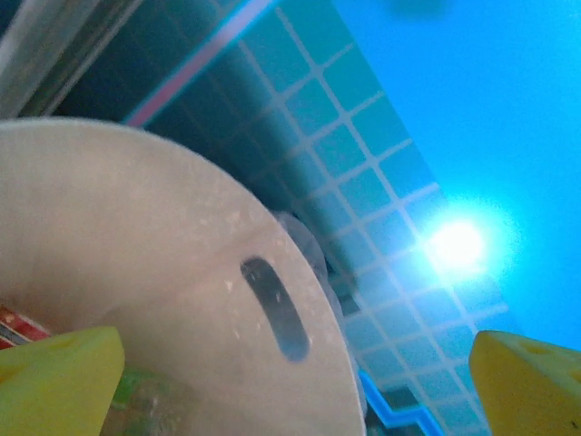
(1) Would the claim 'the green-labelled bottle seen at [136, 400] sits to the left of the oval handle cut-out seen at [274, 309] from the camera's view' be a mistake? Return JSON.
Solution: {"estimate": "no"}
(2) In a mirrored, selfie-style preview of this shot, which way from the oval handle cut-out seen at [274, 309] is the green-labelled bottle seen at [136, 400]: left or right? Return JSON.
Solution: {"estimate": "right"}
